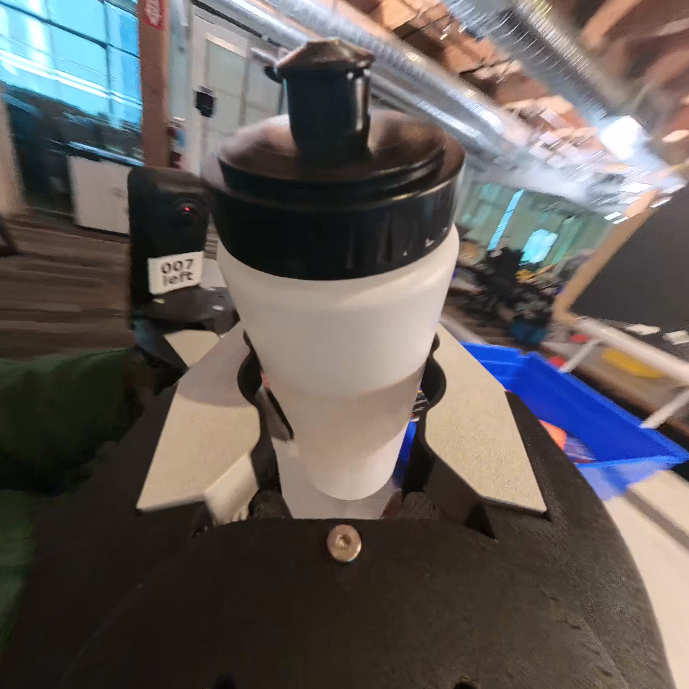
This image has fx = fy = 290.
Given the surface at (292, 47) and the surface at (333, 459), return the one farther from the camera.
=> The surface at (292, 47).
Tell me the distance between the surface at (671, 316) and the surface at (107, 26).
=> Around 5.90 metres.
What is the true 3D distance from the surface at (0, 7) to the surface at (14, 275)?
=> Around 3.62 metres.
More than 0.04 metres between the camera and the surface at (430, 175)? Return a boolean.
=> True
